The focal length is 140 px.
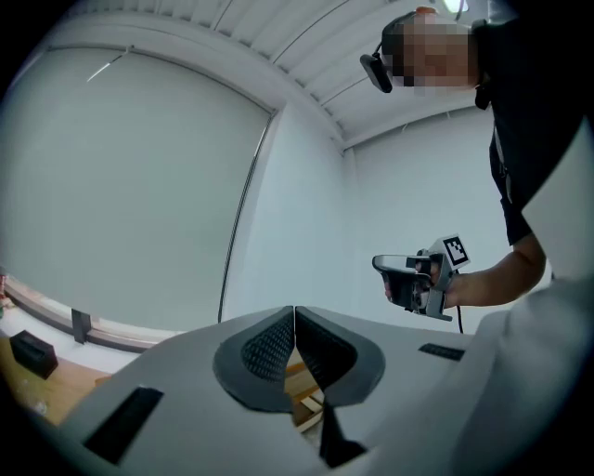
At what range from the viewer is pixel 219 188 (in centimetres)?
79.2

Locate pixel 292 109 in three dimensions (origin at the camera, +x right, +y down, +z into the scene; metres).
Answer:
(-0.029, -1.269, 1.094)

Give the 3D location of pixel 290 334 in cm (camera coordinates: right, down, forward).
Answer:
(-0.4, 7.4, 9.5)

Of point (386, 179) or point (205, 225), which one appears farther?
point (386, 179)

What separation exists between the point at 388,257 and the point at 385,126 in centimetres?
183.7

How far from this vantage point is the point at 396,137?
120.6 centimetres

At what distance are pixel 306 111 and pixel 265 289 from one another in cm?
174.0

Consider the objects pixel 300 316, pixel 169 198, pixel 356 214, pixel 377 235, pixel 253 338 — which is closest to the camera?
pixel 253 338

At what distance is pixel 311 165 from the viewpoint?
116.6 centimetres

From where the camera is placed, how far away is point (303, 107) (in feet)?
3.799

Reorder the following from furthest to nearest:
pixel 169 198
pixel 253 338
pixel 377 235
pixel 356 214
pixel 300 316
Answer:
pixel 356 214 → pixel 377 235 → pixel 169 198 → pixel 300 316 → pixel 253 338

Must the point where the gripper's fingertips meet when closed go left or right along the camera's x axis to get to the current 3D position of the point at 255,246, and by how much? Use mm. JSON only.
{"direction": "left", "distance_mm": 227}

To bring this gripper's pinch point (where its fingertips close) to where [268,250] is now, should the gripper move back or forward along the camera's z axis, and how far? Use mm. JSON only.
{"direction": "forward", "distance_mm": 691}

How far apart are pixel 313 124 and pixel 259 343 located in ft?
5.974

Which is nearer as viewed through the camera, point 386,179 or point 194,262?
point 194,262

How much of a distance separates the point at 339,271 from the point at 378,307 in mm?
472

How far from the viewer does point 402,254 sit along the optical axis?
1008 mm

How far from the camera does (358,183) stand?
4.765 feet

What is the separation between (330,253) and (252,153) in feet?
3.470

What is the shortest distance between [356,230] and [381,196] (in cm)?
42.5

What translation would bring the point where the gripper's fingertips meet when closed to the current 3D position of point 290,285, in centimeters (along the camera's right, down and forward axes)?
(-4.0, 26.3, 78.1)

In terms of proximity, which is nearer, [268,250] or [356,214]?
[268,250]

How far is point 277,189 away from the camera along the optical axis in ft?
2.901

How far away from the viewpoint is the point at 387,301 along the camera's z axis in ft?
3.242

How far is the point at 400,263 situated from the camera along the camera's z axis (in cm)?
21.9

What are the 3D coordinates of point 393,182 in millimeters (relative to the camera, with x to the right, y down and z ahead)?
(969, -550, 1179)

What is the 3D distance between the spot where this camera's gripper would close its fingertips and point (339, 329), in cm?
4.4
